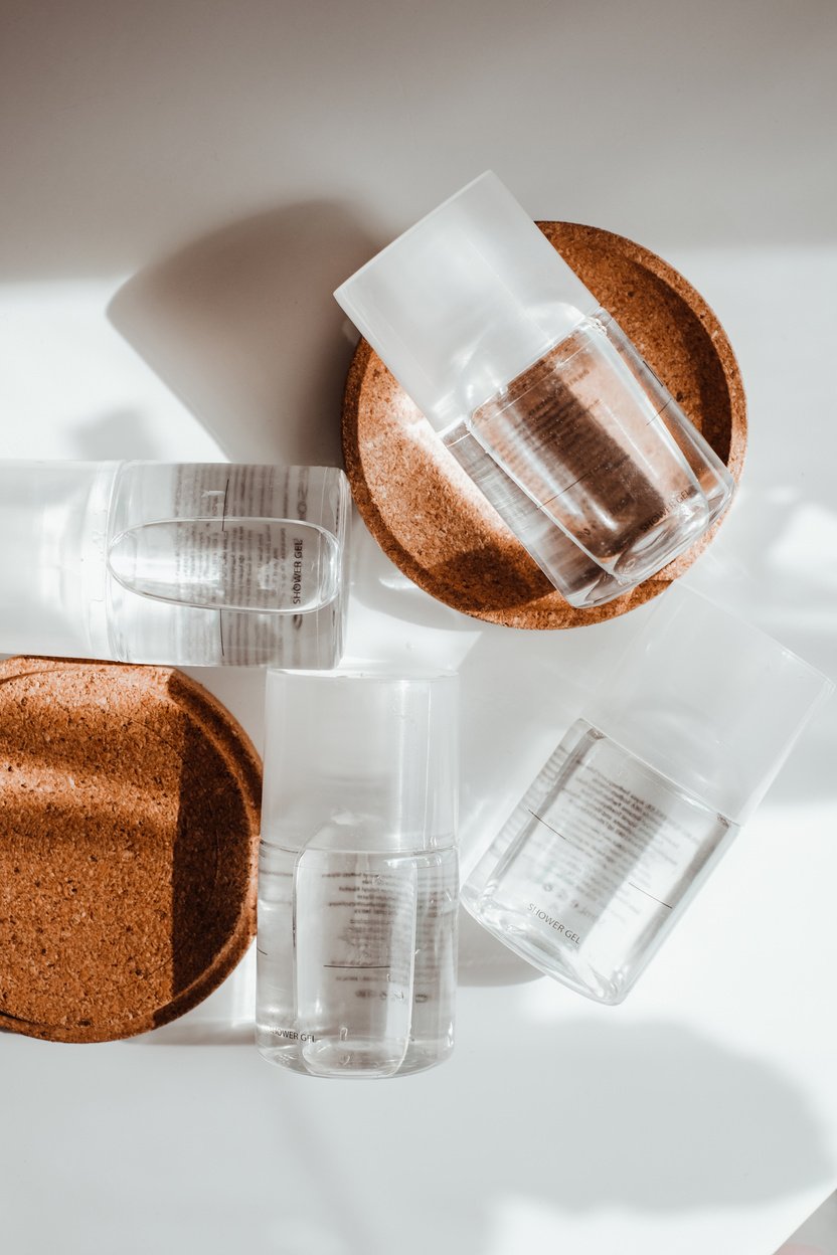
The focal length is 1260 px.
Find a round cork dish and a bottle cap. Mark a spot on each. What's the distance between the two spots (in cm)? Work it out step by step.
Round cork dish: at (448, 497), depth ≈ 46.8 cm
Bottle cap: at (465, 302), depth ≈ 41.5 cm
Difference in the image plane ≈ 5.9 cm
Depth difference = 46.8 - 41.5 = 5.3 cm
Total distance = √(difference in the image plane² + depth difference²) = √(5.9² + 5.3²) = 7.9 cm
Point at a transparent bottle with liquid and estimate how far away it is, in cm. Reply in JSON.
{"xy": [538, 395], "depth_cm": 42.5}
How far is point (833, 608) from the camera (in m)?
0.505
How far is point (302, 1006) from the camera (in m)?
0.449
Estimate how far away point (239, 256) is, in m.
0.481
